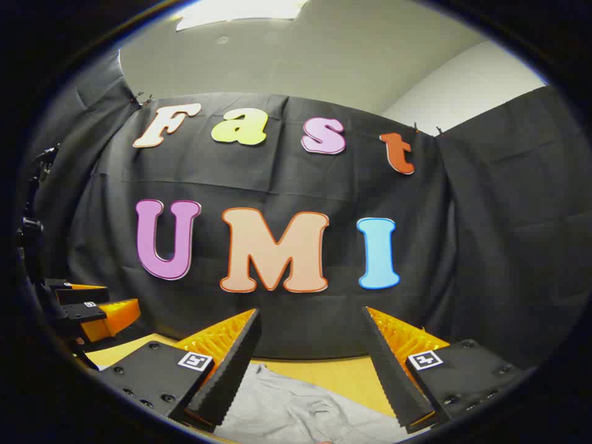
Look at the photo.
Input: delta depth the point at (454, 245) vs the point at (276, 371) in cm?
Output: 27.3 centimetres.
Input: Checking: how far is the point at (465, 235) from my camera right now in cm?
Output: 73.9 centimetres.
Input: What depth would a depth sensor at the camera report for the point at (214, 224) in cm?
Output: 65.1 centimetres.
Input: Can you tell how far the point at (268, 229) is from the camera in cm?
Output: 67.2 centimetres.
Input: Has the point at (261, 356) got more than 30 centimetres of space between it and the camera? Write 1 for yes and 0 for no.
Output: 1
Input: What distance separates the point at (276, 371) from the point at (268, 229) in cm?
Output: 57.5 centimetres.
